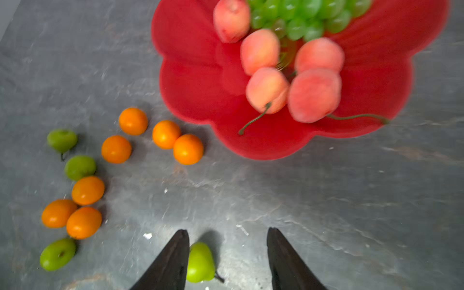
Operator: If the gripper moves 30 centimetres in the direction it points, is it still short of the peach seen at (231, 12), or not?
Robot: no
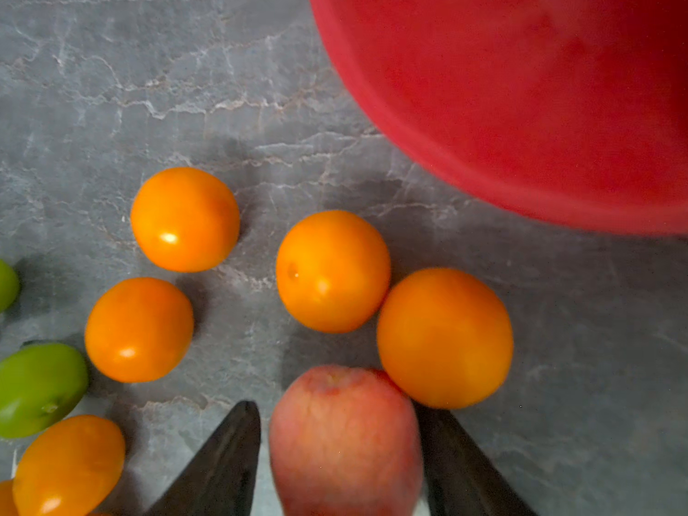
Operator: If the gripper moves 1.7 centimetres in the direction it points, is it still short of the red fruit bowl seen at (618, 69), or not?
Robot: yes
